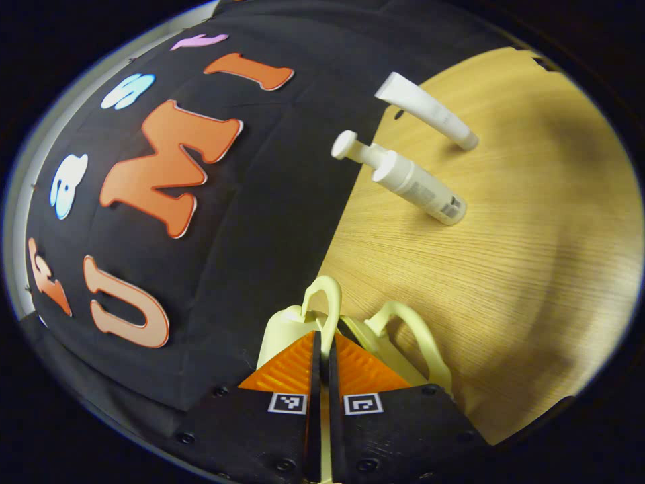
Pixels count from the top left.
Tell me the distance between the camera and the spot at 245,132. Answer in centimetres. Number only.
51.4
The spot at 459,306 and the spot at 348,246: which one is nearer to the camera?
spot at 459,306
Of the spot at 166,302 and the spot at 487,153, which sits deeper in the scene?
spot at 166,302
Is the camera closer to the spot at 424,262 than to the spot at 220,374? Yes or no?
yes
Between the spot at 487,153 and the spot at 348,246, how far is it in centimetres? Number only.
38.8
